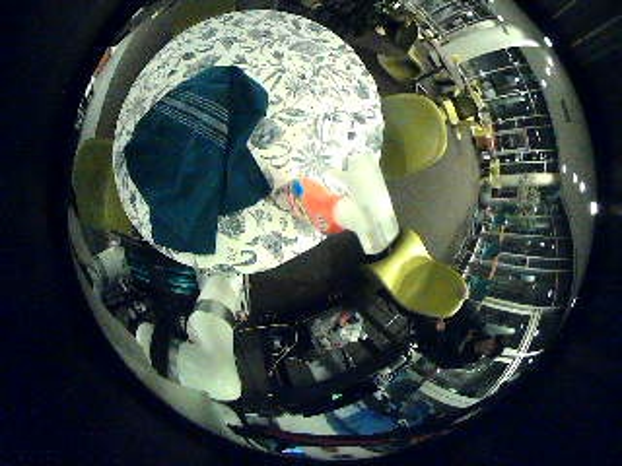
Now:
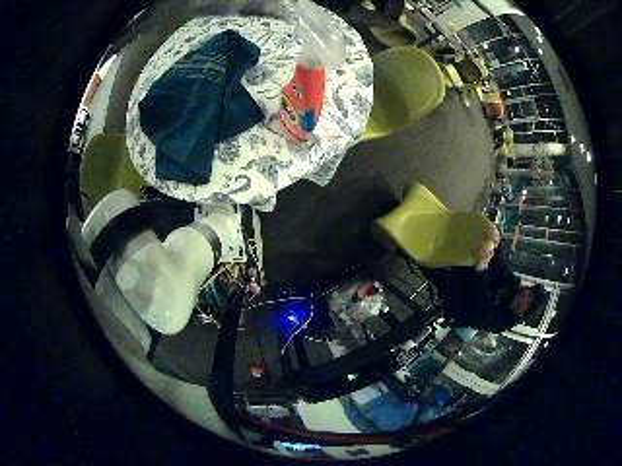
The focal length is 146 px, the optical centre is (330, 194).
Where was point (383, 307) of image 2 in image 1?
[362, 335]
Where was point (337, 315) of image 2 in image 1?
[318, 340]
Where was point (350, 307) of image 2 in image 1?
[331, 334]
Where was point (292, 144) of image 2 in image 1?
[298, 222]
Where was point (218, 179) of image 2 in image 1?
[223, 252]
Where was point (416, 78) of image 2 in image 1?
[420, 131]
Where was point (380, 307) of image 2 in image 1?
[359, 335]
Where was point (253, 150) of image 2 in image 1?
[259, 226]
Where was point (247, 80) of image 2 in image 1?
[253, 142]
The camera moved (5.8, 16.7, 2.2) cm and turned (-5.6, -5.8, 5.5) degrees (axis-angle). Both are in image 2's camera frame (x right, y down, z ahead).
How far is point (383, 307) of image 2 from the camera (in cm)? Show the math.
In image 1: (362, 335)
Lens distortion: too large to triangulate
Estimated depth ≈ 101.7 cm
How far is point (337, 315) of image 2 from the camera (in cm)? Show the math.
In image 1: (318, 340)
Lens distortion: too large to triangulate
Estimated depth ≈ 94.6 cm
